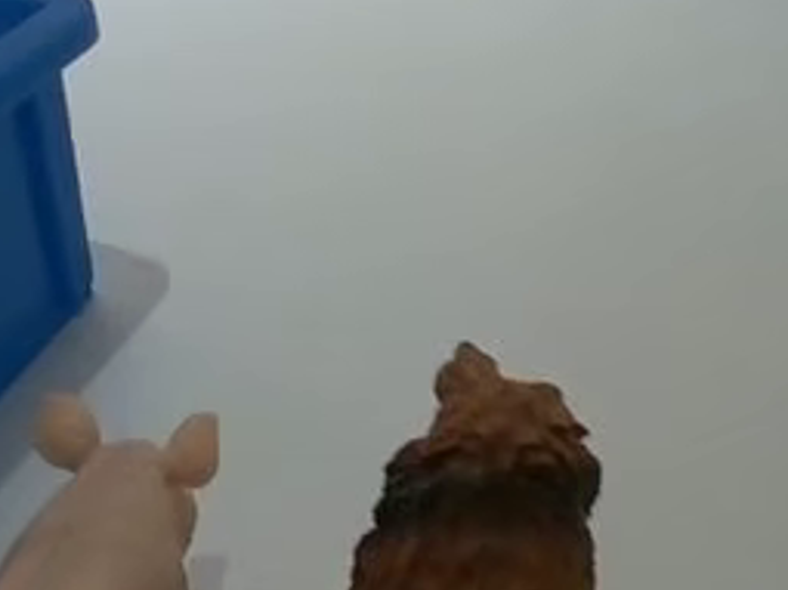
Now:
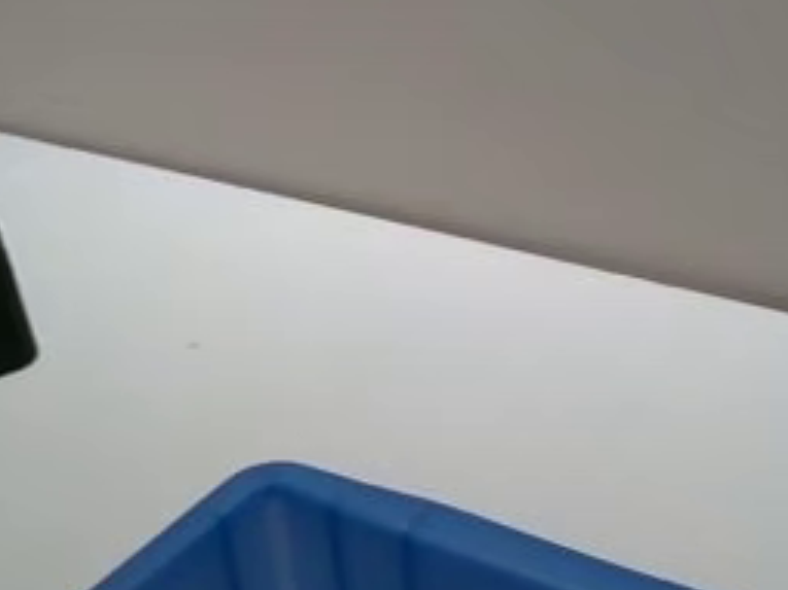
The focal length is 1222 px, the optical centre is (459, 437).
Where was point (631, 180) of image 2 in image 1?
out of view
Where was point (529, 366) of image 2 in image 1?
out of view
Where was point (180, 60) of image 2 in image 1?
out of view
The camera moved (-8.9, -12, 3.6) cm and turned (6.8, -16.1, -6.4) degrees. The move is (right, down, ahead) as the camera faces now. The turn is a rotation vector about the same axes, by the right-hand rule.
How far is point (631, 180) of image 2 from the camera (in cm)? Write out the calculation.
Same point in image 1: out of view, so can't triangulate
Depth ≈ 53.2 cm
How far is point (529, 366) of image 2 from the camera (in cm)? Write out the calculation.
Same point in image 1: out of view, so can't triangulate
Depth ≈ 49.2 cm
